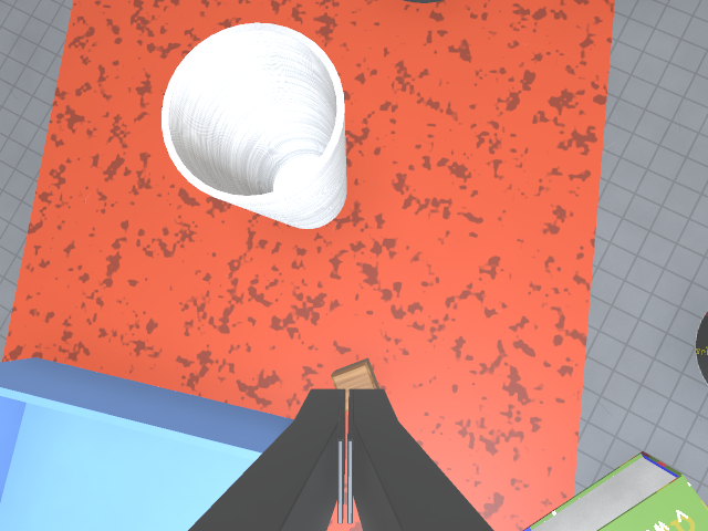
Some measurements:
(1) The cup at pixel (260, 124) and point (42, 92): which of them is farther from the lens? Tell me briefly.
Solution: Of the two, the cup at pixel (260, 124) and point (42, 92), the farther is point (42, 92).
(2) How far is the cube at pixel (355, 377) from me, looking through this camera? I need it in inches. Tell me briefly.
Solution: The estimated depth of the cube at pixel (355, 377) from the camera is 9.4 inches.
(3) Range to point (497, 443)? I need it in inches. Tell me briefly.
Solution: The z-distance from the camera to point (497, 443) is 9.9 inches.
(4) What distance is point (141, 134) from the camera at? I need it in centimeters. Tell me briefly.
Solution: Seen from the camera, point (141, 134) lies at a depth of 29.0 centimeters.
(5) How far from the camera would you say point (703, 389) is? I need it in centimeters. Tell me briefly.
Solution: The camera is separated from point (703, 389) by 24.6 centimeters.
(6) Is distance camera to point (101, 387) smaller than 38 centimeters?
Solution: yes
